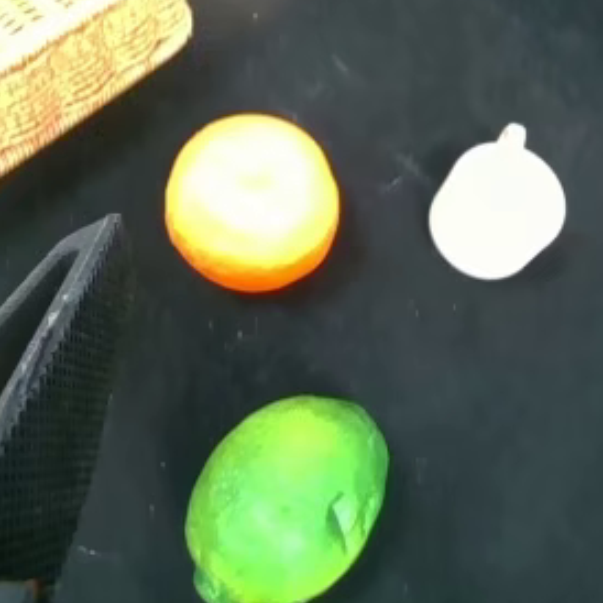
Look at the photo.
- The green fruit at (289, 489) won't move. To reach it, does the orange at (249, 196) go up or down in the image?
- Down
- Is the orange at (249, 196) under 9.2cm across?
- Yes
